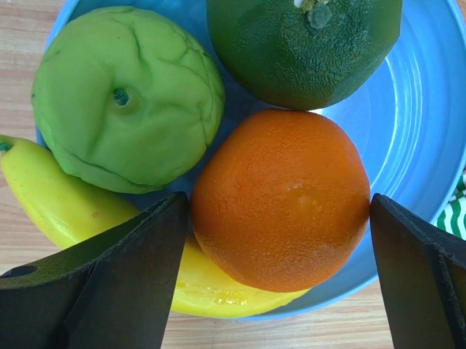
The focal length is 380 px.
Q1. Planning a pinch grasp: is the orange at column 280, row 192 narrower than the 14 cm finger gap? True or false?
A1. true

